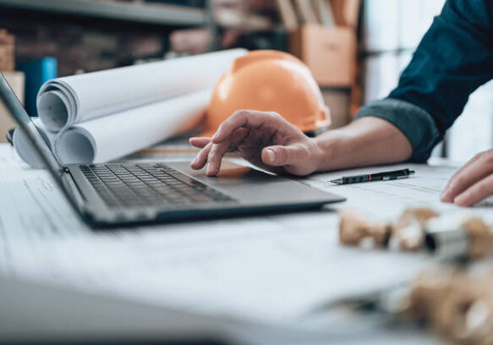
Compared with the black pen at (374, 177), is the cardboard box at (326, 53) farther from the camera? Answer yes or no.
Yes.
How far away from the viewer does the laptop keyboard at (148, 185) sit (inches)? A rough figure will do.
37 in.
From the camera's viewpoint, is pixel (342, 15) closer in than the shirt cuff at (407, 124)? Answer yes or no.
No.
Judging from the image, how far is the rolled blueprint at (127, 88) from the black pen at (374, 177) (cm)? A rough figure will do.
52 cm.
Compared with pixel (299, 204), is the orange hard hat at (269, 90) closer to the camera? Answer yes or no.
No.
